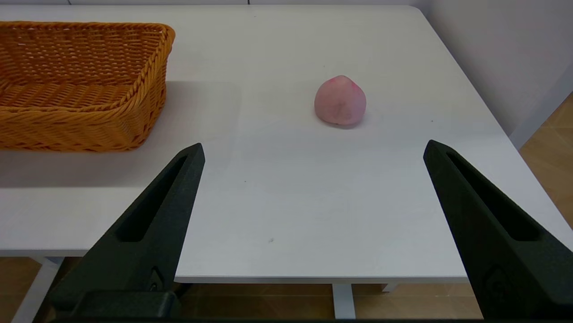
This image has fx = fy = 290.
In terms of distance from the camera, does the spot at column 461, row 138 exceed the basket at column 89, row 130?
A) Yes B) No
A
So how much further back is the spot at column 499, row 152 than the spot at column 278, row 272, then?
A) 353 mm B) 198 mm C) 111 mm
C
What's the length of the vector from the spot at column 372, row 22 to the basket at column 89, row 130?
A) 604 mm B) 1166 mm C) 313 mm
A
